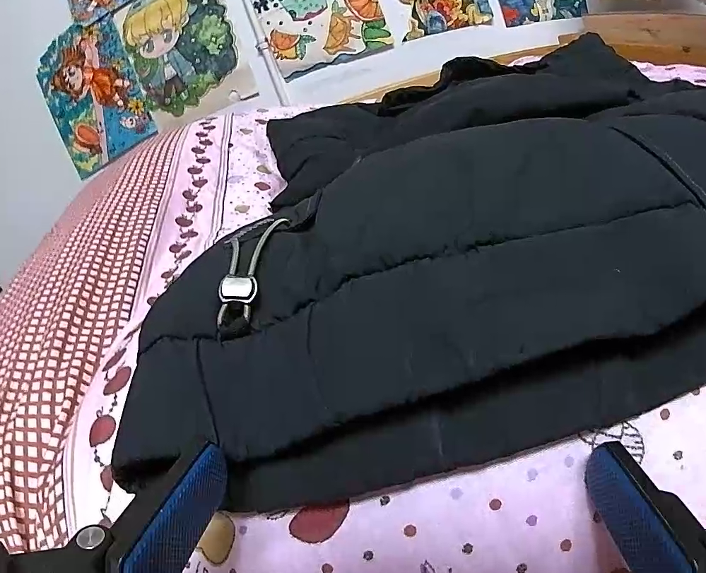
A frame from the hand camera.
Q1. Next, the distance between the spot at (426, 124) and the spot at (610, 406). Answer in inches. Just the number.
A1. 13.2

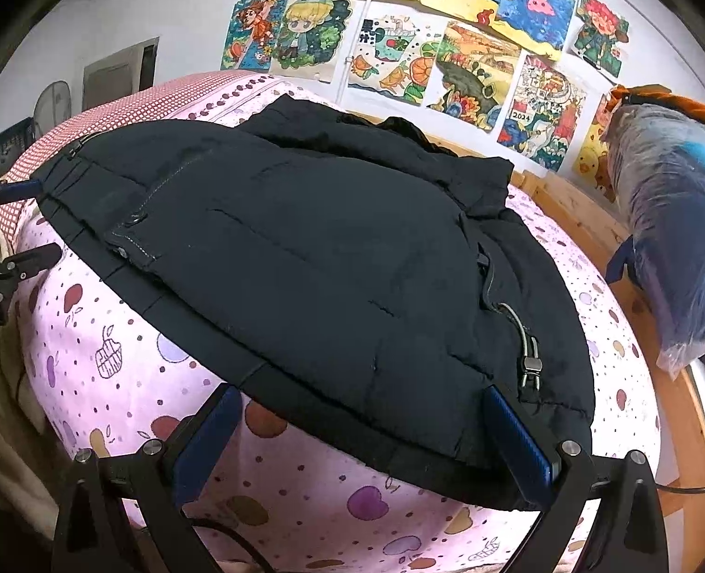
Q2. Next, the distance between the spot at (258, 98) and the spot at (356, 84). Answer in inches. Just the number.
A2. 17.4

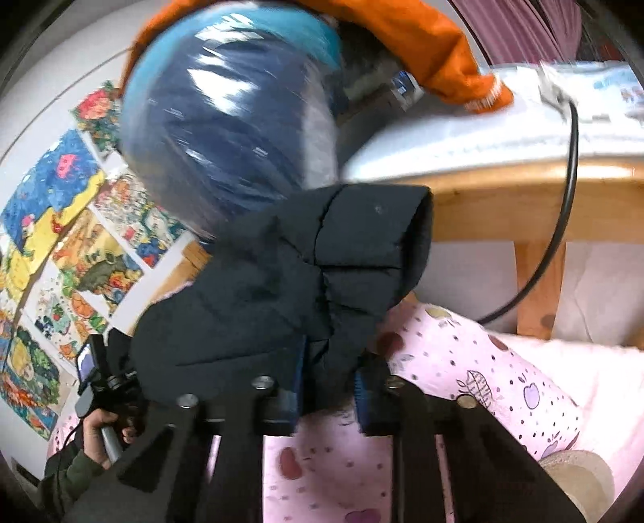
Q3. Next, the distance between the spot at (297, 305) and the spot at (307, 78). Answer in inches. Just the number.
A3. 6.5

